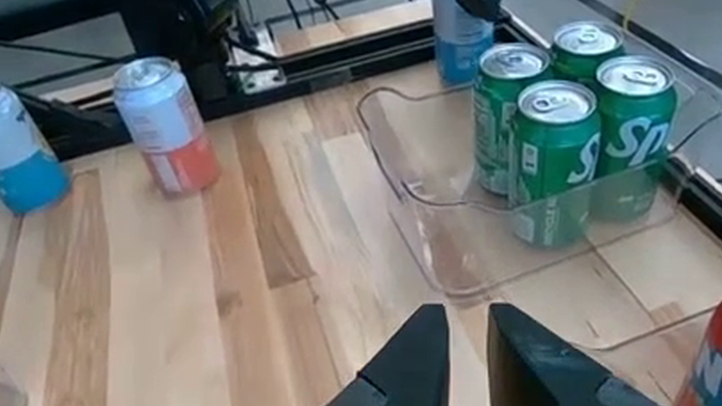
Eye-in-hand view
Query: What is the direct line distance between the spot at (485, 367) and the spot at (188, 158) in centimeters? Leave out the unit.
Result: 34.7
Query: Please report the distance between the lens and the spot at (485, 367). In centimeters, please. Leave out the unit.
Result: 40.0
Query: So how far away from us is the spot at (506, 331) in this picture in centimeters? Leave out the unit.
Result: 8.9
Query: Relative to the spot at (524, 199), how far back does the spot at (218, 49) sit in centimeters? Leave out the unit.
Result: 23.7
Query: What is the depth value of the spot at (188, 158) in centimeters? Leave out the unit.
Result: 57.8
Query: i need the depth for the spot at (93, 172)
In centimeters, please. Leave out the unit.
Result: 66.2
